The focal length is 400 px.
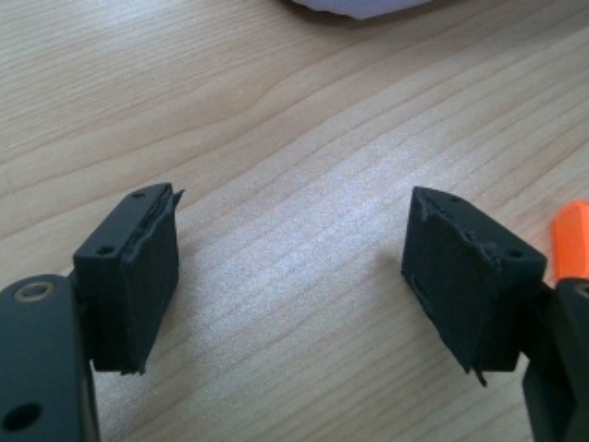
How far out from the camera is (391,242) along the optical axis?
11.3cm

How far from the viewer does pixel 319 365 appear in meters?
0.096

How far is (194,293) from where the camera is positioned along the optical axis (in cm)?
10.1

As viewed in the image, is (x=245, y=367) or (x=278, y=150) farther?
(x=278, y=150)

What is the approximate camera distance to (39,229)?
0.105 meters

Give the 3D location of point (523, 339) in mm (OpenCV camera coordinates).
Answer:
(39, 20, 70)

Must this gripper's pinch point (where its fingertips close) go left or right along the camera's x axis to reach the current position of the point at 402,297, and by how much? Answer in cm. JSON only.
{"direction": "right", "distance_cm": 3.1}

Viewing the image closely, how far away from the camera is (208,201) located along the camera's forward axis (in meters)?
0.114

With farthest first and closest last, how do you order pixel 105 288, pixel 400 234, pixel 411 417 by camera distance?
pixel 400 234 → pixel 411 417 → pixel 105 288

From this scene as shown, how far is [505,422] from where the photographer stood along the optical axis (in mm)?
95

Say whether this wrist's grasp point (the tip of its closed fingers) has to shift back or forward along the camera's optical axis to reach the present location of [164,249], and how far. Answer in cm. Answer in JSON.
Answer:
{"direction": "back", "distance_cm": 2.4}

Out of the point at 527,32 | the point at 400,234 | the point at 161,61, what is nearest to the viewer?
the point at 400,234

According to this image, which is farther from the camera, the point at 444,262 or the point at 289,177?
the point at 289,177

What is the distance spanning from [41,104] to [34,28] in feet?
0.125

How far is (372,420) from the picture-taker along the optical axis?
9.2 cm

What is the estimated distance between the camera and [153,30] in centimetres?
14.4

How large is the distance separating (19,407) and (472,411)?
0.092 metres

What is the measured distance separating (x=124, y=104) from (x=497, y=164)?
0.121m

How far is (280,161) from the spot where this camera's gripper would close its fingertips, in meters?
0.020

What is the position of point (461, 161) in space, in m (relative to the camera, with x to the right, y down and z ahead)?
(0.052, -0.019, 0.128)

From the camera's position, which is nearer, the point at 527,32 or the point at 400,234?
the point at 400,234

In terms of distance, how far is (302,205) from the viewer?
116 millimetres

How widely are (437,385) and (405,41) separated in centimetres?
11.9

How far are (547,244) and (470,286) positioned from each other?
0.058 metres

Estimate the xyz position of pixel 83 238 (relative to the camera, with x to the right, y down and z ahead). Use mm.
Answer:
(-58, 5, 105)

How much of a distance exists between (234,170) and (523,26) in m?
0.129

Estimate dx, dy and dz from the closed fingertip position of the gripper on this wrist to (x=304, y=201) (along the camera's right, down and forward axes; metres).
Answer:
(0.006, -0.001, 0.009)
